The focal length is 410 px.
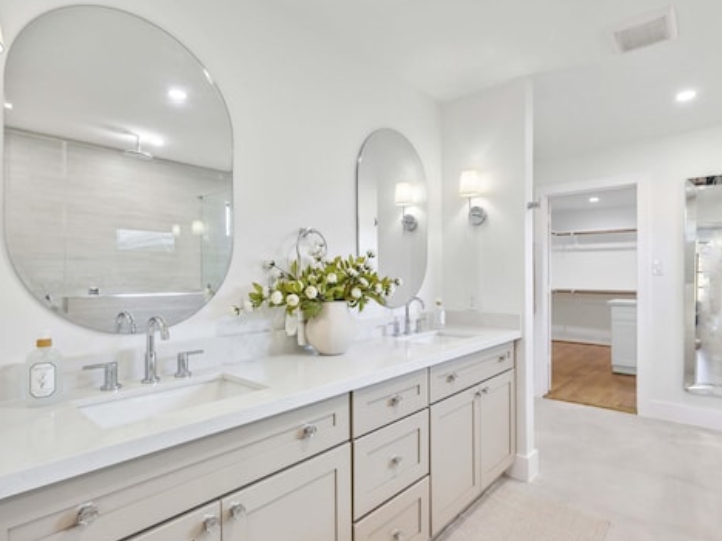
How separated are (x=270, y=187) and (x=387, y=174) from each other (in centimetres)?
81

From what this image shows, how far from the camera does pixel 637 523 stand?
6.18 feet

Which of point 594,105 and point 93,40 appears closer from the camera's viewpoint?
point 93,40

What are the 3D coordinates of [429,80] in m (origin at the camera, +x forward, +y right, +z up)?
(2.55, 0.44, 1.16)

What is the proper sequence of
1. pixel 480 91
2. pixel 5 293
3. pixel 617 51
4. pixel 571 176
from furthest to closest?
1. pixel 571 176
2. pixel 480 91
3. pixel 617 51
4. pixel 5 293

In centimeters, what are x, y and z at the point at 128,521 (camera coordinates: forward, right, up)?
(95, -51, -56)

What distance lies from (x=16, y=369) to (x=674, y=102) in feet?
12.2

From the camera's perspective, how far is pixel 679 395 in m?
3.16

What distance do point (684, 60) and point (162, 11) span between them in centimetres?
258

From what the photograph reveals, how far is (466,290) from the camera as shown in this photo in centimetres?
272

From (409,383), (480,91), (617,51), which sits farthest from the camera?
(480,91)

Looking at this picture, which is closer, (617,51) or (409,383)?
(409,383)

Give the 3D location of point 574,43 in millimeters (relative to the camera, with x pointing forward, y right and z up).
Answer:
(2088, 1112, 1168)

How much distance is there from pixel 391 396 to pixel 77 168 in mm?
1305

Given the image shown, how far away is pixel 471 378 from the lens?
6.64 feet

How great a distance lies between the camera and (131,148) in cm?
153

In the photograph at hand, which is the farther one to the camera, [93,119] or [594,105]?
[594,105]

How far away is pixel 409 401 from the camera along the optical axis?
65.2 inches

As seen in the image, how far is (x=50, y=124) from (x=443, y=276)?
219 cm

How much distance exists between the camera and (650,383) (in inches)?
130

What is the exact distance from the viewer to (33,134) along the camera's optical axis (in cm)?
134

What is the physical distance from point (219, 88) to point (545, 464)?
275 cm

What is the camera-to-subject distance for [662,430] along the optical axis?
2.99 meters
